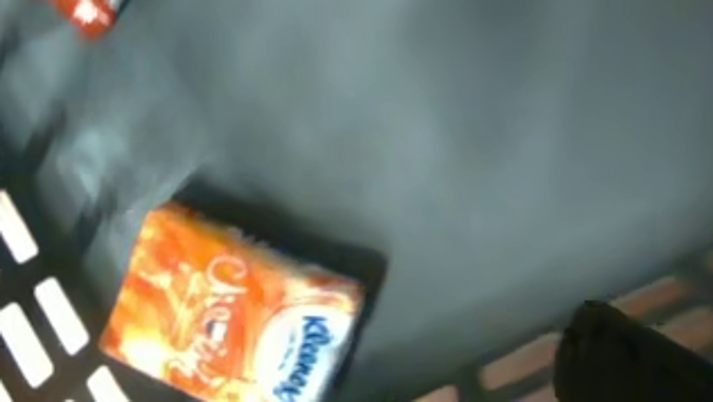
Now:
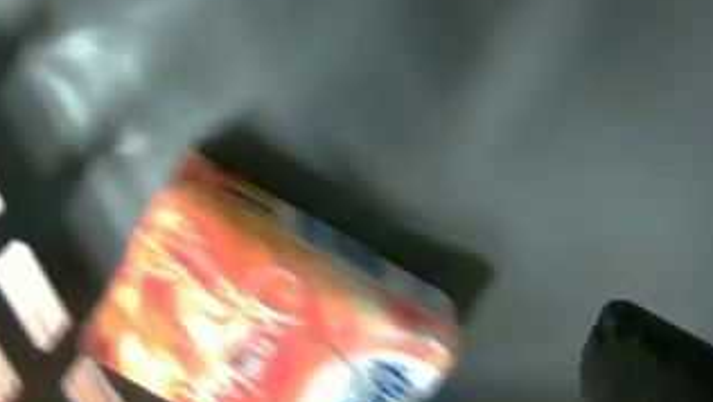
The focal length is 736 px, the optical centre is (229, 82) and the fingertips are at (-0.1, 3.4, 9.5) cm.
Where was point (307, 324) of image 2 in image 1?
[251, 290]
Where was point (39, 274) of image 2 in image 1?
[66, 303]
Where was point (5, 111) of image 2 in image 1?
[40, 191]
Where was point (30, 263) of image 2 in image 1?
[59, 294]
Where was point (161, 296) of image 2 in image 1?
[151, 292]
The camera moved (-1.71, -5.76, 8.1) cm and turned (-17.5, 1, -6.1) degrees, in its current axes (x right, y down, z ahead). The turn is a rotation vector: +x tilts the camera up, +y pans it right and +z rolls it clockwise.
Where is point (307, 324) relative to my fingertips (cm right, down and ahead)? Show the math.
In image 1: (251, 290)
Lens distortion: small
Without the rotation = (251, 290) rotated by (17.5, -1, 6.1) degrees = (228, 61)
Disparity in y = 61 - 324 = -263 px
Pixels from centre = 61 - 82 = -21 px
Depth = (focal length * move down - pixels from centre * move ahead) / disparity = (736 * (-5.76) - (-21) * 8.1) / (-263) = (-4239.36 - (-170.1)) / (-263) = -4069.26 / (-263) = 15.5 cm
Right of the camera = (x - centre x) * depth / focal length = (307 - 229) * 15.5 / 736 = 1.6 cm
Down from the camera = (y - centre y) * depth / focal length = (324 - 82) * 15.5 / 736 = 5.1 cm
Offset = (right, down, depth) - fingertips = (1.6, 5.1, 15.5) - (-0.1, 3.4, 9.5) = (1.7, 1.7, 6.0) cm
Between the fingers? no
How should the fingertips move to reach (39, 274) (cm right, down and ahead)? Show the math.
In image 1: (66, 303)
Lens distortion: small
Without the rotation = (66, 303) rotated by (17.5, -1, 6.1) degrees = (49, 54)
Disparity in y = 54 - 274 = -220 px
Pixels from centre = 54 - 82 = -28 px
Depth = (focal length * move down - pixels from centre * move ahead) / disparity = (736 * (-5.76) - (-28) * 8.1) / (-220) = (-4239.36 - (-226.8)) / (-220) = -4012.56 / (-220) = 18.2 cm
Right of the camera = (x - centre x) * depth / focal length = (39 - 229) * 18.2 / 736 = -4.7 cm
Down from the camera = (y - centre y) * depth / focal length = (274 - 82) * 18.2 / 736 = 4.7 cm
Offset = (right, down, depth) - fingertips = (-4.7, 4.7, 18.2) - (-0.1, 3.4, 9.5) = (-4.6, 1.3, 8.7) cm
Between the fingers? no
